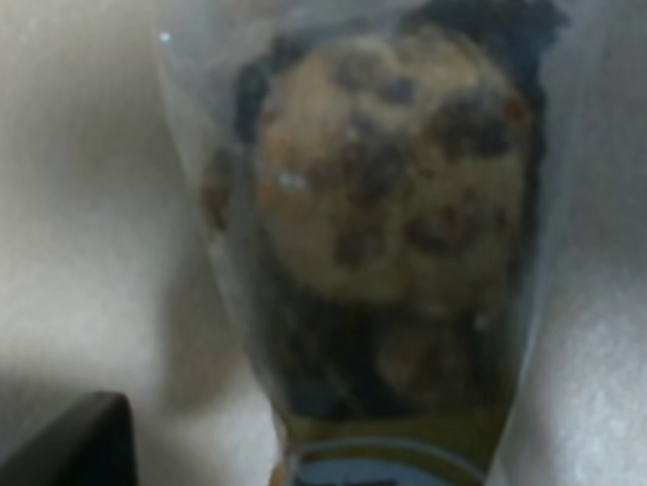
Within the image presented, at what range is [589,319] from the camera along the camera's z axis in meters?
0.13

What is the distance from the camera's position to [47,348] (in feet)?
0.41

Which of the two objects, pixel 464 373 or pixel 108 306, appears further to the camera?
pixel 108 306

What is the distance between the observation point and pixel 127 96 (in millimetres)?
112

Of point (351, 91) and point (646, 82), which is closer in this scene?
point (351, 91)

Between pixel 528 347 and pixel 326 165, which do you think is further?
pixel 528 347

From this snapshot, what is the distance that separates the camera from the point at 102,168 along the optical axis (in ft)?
0.38

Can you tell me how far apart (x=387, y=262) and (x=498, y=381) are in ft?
0.06

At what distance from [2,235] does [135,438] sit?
0.03 meters

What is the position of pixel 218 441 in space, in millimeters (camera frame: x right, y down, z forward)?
(-14, 27, 129)

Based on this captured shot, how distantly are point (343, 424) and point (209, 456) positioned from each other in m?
0.04

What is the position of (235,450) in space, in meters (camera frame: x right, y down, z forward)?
(-0.012, 0.028, 0.130)

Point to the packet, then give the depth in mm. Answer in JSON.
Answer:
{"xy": [390, 250], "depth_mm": 92}

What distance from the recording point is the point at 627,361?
0.427 ft

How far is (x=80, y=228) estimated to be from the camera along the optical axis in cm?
11.9

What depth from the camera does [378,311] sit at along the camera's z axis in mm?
93

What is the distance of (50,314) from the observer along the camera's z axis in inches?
4.88
